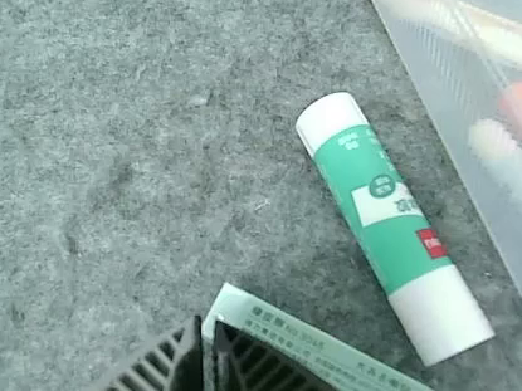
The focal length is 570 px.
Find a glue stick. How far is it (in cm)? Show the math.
Pixel: (435, 308)
Opposite edges: (317, 100), (461, 351)
Apparent span = sqrt((461 - 317)^2 + (351 - 100)^2) = 289 px
True span: about 8.0 cm
Distance from the camera = focal length * true span / apparent span = 570 * 8.0 / 289 = 15.8 cm
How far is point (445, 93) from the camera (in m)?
0.187
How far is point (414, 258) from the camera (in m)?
0.148
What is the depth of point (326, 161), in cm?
16.4
